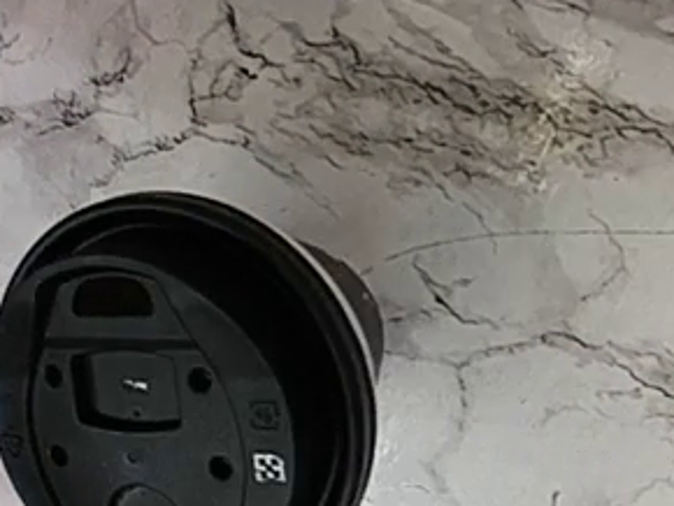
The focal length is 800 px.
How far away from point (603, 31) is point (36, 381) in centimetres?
20.3

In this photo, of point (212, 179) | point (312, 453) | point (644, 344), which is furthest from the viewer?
point (212, 179)

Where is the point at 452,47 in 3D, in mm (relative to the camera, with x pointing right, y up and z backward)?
(38, 69, -259)

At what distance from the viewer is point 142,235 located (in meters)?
0.153

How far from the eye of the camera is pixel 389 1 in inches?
10.34

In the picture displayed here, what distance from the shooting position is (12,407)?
15.8 cm

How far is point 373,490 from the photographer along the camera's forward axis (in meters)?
0.271

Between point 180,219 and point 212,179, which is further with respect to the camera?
point 212,179

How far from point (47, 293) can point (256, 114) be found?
0.447 feet

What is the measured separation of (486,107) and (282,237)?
0.126m

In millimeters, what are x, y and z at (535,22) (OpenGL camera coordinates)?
(65, 77, -254)

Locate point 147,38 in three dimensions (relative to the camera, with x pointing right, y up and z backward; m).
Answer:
(-0.070, 0.076, -0.280)

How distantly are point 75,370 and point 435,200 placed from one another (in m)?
0.144

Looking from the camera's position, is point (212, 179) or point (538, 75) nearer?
point (538, 75)

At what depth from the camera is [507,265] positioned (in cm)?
25.9

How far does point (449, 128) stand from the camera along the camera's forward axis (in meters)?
0.261

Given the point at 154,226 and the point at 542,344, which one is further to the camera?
the point at 542,344

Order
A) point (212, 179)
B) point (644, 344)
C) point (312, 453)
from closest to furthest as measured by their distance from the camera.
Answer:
point (312, 453) → point (644, 344) → point (212, 179)

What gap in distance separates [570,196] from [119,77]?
165 mm

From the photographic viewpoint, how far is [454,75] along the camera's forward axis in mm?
260

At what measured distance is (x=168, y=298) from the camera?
0.146 metres

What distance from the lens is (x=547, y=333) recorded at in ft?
0.846

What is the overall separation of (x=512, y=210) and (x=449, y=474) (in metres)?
0.093
